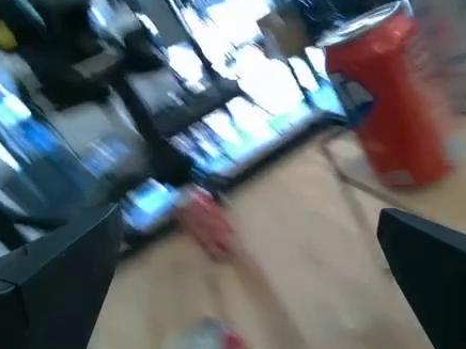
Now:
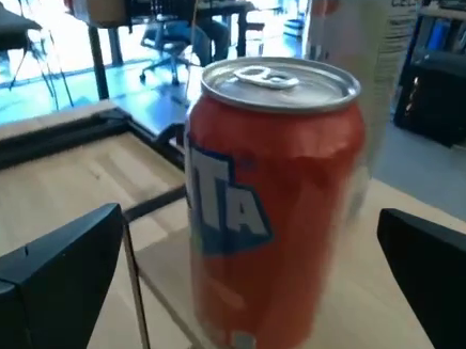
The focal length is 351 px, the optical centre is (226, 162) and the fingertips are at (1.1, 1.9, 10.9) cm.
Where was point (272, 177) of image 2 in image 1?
[364, 69]
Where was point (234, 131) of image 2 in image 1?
[341, 59]
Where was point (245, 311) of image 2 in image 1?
[388, 151]
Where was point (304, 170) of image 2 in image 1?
[378, 60]
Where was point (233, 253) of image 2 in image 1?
[365, 118]
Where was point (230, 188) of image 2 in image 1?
[346, 84]
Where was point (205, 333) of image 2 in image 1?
[385, 187]
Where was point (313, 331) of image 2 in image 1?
[458, 168]
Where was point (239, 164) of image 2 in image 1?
[346, 70]
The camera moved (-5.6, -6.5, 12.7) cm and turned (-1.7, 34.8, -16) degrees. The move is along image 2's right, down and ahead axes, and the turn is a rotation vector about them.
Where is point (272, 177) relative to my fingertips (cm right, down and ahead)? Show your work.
In image 1: (364, 69)
Lens distortion: small
With the camera's turn undone = (364, 69) rotated by (1.7, -34.8, 16) degrees = (166, 74)
Shift in x = 166 - 272 = -106 px
Pixels from centre = 166 - 226 = -60 px
Depth = (focal length * move right - pixels from centre * move ahead) / shift = (351 * (-5.6) - (-60) * 12.7) / (-106) = (-1965.6 - (-762)) / (-106) = -1203.6 / (-106) = 11.4 cm
Right of the camera = (x - centre x) * depth / focal length = (272 - 226) * 11.4 / 351 = 1.5 cm
Down from the camera = (y - centre y) * depth / focal length = (177 - 162) * 11.4 / 351 = 0.5 cm
Offset = (right, down, depth) - fingertips = (1.5, 0.5, 11.4) - (1.1, 1.9, 10.9) = (0.4, -1.4, 0.5) cm
Would the fingertips close on that exact spot? maybe
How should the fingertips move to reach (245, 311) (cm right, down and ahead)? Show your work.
In image 1: (388, 151)
Lens distortion: small
With the camera's turn undone = (388, 151) rotated by (1.7, -34.8, 16) degrees = (165, 154)
Shift in y = 154 - 311 = -157 px
Pixels from centre = 154 - 162 = -8 px
Depth = (focal length * move down - pixels from centre * move ahead) / shift = (351 * (-6.5) - (-8) * 12.7) / (-157) = (-2281.5 - (-101.6)) / (-157) = -2179.9 / (-157) = 13.9 cm
Right of the camera = (x - centre x) * depth / focal length = (245 - 226) * 13.9 / 351 = 0.8 cm
Down from the camera = (y - centre y) * depth / focal length = (311 - 162) * 13.9 / 351 = 5.9 cm
Offset = (right, down, depth) - fingertips = (0.8, 5.9, 13.9) - (1.1, 1.9, 10.9) = (-0.3, 4.0, 3.0) cm
Would the fingertips close on that exact spot? no
